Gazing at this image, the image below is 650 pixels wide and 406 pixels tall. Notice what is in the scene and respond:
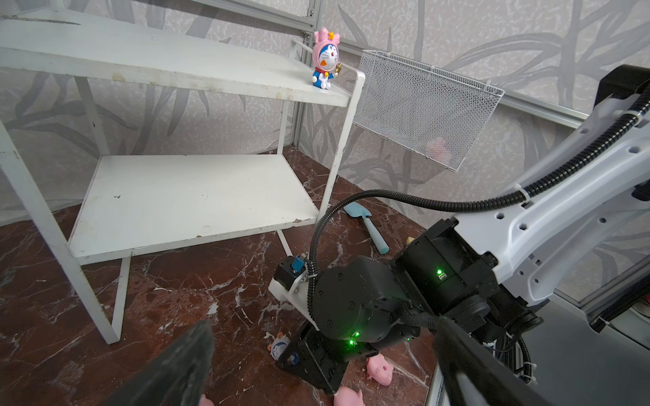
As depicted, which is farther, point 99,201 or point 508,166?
point 508,166

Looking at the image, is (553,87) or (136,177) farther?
(553,87)

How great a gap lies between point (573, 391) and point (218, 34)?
3.363 feet

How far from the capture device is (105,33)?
21.5cm

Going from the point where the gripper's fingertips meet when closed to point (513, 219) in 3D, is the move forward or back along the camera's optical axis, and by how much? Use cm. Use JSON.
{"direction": "forward", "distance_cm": 10.3}

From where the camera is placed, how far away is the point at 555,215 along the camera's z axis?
0.188 meters

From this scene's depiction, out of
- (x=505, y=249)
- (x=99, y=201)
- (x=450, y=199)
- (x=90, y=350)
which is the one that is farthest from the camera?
(x=450, y=199)

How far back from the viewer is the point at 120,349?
0.311 meters

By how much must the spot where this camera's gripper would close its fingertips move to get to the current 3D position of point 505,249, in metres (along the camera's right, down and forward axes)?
(0.155, -0.013, 0.100)

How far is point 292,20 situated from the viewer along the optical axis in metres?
0.676

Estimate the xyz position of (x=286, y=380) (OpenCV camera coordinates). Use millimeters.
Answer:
(-53, 241, 328)

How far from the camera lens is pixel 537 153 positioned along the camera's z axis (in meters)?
0.554

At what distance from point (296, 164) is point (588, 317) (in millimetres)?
886

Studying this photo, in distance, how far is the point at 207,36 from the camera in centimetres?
55.7

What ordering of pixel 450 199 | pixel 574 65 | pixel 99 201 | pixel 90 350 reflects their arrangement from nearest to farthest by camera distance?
pixel 99 201
pixel 90 350
pixel 574 65
pixel 450 199

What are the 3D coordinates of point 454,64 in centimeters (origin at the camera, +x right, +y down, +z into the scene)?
(33.9, -33.4, 59.2)

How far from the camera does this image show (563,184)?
186 mm

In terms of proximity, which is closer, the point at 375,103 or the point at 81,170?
the point at 81,170

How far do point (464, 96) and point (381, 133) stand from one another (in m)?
0.214

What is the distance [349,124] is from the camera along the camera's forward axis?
0.278 metres

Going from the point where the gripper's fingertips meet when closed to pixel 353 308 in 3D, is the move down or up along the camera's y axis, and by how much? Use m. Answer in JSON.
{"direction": "down", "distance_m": 0.031}

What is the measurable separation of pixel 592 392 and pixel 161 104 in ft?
3.436

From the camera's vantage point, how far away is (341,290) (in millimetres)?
201

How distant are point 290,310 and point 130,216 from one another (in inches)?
10.82

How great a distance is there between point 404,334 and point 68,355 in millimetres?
422

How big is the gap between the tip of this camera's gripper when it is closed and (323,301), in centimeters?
12.1

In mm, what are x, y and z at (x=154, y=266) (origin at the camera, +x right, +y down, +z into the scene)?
(-305, 109, 409)
